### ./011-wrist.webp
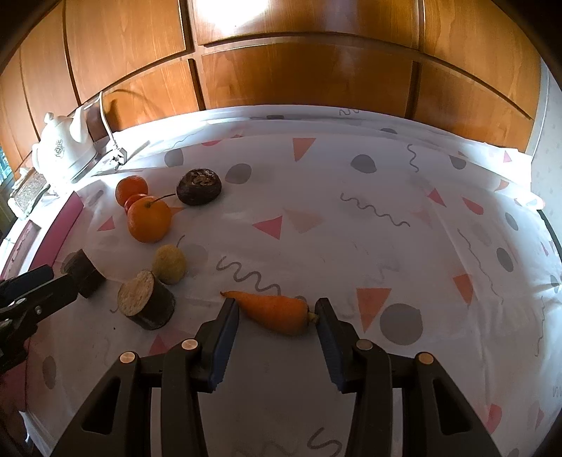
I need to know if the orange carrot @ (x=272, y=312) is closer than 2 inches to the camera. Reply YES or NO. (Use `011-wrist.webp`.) NO
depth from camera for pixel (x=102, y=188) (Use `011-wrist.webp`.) 9.2 inches
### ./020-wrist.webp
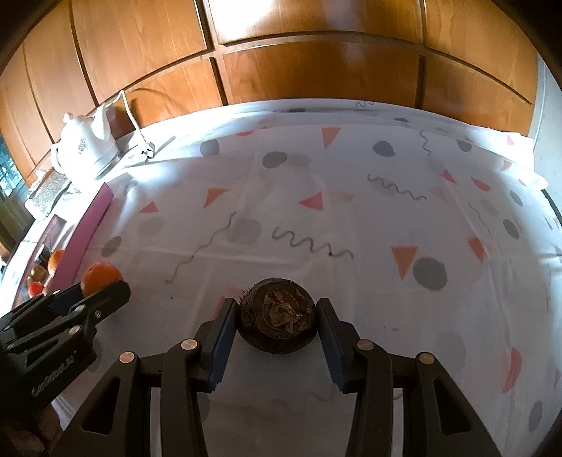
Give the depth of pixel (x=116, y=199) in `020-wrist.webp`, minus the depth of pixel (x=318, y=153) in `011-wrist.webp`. 1.3 inches
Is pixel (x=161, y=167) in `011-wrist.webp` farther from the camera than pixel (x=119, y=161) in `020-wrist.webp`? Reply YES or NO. NO
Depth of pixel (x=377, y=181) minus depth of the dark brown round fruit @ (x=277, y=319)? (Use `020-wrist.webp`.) 3.8 inches
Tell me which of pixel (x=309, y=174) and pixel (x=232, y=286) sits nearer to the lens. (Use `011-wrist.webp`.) pixel (x=232, y=286)
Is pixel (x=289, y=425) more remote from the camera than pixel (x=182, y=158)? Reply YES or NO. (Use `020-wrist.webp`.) NO
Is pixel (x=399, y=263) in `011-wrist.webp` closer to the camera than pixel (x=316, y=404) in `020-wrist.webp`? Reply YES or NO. NO
